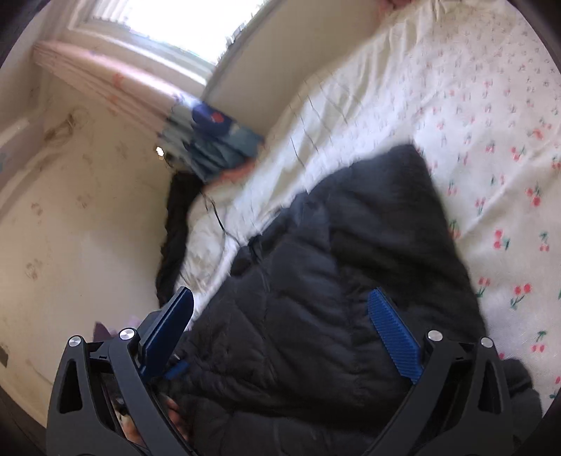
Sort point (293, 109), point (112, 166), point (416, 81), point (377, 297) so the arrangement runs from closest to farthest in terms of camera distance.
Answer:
1. point (377, 297)
2. point (416, 81)
3. point (293, 109)
4. point (112, 166)

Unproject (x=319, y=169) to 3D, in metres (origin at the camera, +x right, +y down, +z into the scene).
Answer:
(0.085, -0.132, 0.444)

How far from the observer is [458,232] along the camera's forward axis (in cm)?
13.1

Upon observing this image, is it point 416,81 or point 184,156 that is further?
point 184,156

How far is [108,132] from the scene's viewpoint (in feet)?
3.215

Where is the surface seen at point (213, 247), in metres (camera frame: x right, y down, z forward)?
(-0.254, 0.059, 0.806)

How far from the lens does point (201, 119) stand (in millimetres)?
803

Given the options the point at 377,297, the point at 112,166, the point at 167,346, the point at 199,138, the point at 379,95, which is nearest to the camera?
the point at 167,346

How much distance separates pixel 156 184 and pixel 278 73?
3.369 feet

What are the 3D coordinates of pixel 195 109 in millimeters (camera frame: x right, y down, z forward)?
(-362, -528, 778)

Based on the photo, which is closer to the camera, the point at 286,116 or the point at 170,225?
the point at 286,116

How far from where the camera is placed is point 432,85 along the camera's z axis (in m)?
0.211

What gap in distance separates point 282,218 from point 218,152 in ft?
2.420

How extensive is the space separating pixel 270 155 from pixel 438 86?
1.977 ft

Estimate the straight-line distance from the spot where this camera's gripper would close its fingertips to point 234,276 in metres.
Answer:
0.320

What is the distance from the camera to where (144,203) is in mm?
1170

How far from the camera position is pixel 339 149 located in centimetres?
40.4

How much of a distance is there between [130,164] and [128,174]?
68 mm

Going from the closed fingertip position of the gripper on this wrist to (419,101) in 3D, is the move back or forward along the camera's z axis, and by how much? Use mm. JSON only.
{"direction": "forward", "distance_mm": 100}

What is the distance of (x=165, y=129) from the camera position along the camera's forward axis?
855 millimetres

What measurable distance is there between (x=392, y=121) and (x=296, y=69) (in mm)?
687

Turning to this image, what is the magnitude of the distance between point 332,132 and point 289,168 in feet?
0.503

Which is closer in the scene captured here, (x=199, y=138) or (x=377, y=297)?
(x=377, y=297)

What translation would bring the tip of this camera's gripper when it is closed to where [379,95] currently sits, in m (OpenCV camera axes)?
(0.204, -0.318, 0.218)

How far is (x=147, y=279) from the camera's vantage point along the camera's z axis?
3.190 feet

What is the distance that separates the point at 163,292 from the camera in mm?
863

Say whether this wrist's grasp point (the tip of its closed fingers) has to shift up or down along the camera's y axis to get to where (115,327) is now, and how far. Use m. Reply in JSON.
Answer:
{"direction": "down", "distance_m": 0.420}
